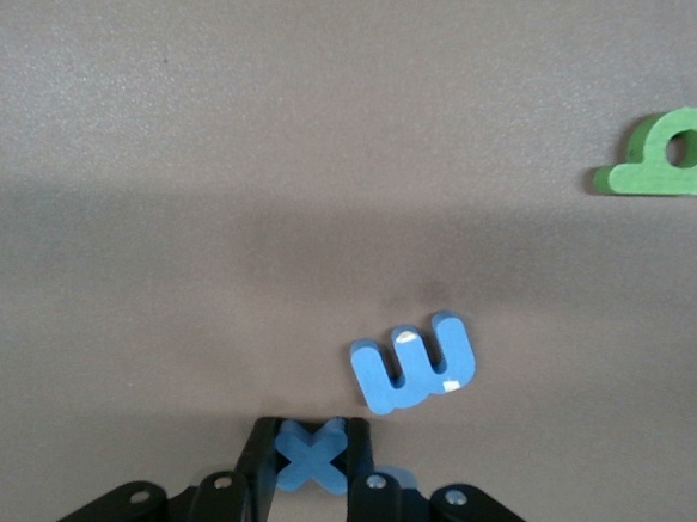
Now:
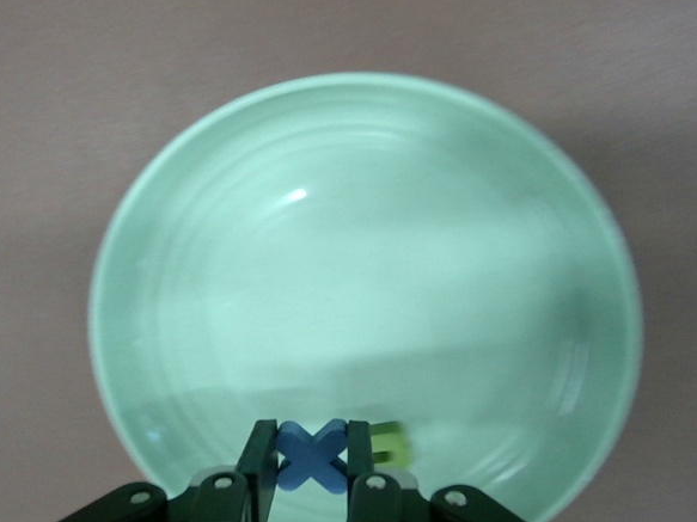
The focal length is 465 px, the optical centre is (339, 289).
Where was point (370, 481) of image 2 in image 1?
on the gripper
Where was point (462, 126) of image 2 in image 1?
out of view
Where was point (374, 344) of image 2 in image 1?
out of view
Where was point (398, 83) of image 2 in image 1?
out of view
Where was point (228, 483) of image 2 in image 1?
on the gripper
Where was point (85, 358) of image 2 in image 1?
out of view
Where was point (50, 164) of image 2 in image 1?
out of view
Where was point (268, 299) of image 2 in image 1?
out of view
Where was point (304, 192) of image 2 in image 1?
out of view
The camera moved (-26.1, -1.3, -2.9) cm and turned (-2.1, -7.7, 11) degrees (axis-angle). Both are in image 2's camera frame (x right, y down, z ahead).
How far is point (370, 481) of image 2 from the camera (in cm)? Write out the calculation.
Same point in image 1: it moves with the camera, so can't triangulate
Depth by eye ≈ 11.8 cm
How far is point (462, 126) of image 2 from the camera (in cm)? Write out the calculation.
Same point in image 1: out of view, so can't triangulate
Depth by eye ≈ 15.2 cm
